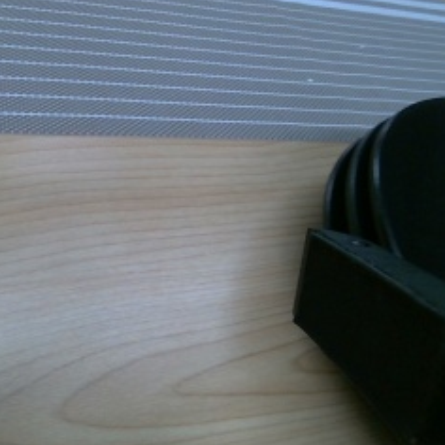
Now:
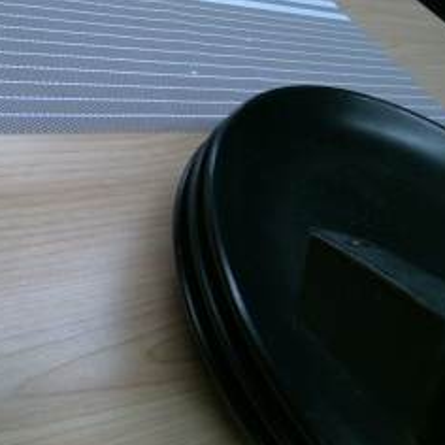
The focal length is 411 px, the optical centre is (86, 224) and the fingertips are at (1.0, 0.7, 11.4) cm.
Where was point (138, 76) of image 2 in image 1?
[257, 82]
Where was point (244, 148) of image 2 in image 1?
[397, 159]
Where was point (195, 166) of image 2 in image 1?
[348, 173]
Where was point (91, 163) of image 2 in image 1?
[220, 168]
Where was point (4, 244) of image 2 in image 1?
[148, 244]
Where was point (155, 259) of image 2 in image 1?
[292, 268]
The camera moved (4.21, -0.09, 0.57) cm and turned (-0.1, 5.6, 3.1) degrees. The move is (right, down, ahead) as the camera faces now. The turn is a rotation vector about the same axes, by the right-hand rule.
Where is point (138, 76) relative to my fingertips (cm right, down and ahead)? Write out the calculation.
In image 1: (257, 82)
Lens distortion: small
With the camera's turn undone = (257, 82) rotated by (0.1, -5.6, -3.1) degrees = (204, 78)
Parallax in x = 204 − 138 = 66 px
Pixels from centre = 204 − 86 = 118 px
Depth = (focal length × move right − pixels from centre × move ahead) / parallax = (411 × 4.21 − 118 × 0.57) / 66 = (1730.31 − 67.26) / 66 = 1663.05 / 66 = 25.2 cm
Right of the camera = (x − centre x) × depth / focal length = (138 − 86) × 25.2 / 411 = 3.2 cm
Down from the camera = (y − centre y) × depth / focal length = (76 − 224) × 25.2 / 411 = -9.1 cm
From the fingertips = (right, down, depth) − fingertips = (3.2, -9.1, 25.2) − (1.0, 0.7, 11.4) = (2.2, -9.8, 13.8) cm
Is that point where the fingertips would close? no
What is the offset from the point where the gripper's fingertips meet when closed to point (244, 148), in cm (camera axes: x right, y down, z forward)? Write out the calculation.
In image 1: (397, 159)
Lens distortion: small
With the camera's turn undone = (397, 159) rotated by (0.1, -5.6, -3.1) degrees = (334, 148)
Parallax in x = 334 − 244 = 90 px
Pixels from centre = 334 − 86 = 248 px
Depth = (focal length × move right − pixels from centre × move ahead) / parallax = (411 × 4.21 − 248 × 0.57) / 90 = (1730.31 − 141.36) / 90 = 1588.95 / 90 = 17.7 cm
Right of the camera = (x − centre x) × depth / focal length = (244 − 86) × 17.7 / 411 = 6.8 cm
Down from the camera = (y − centre y) × depth / focal length = (148 − 224) × 17.7 / 411 = -3.3 cm
From the fingertips = (right, down, depth) − fingertips = (6.8, -3.3, 17.7) − (1.0, 0.7, 11.4) = (5.8, -4.0, 6.3) cm
Is that point where the fingertips would close? no
